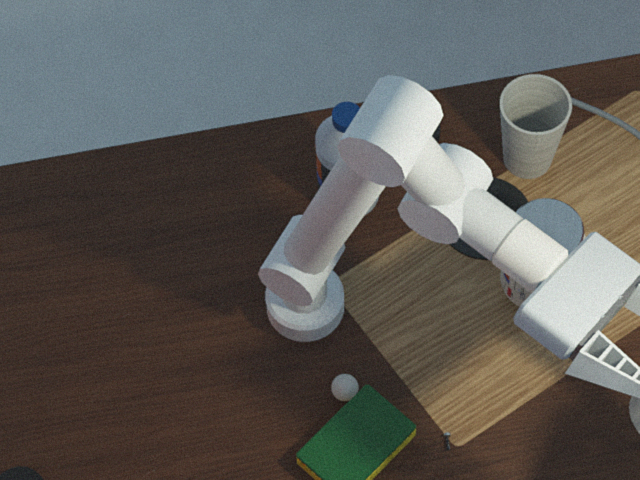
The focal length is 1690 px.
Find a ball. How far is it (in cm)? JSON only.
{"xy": [344, 387], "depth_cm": 171.2}
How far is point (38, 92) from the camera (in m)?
2.901
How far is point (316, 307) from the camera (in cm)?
173.8
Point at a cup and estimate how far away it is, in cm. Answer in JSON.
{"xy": [532, 114], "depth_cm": 183.7}
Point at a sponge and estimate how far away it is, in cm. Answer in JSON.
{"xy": [357, 439], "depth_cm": 168.7}
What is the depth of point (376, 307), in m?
1.783
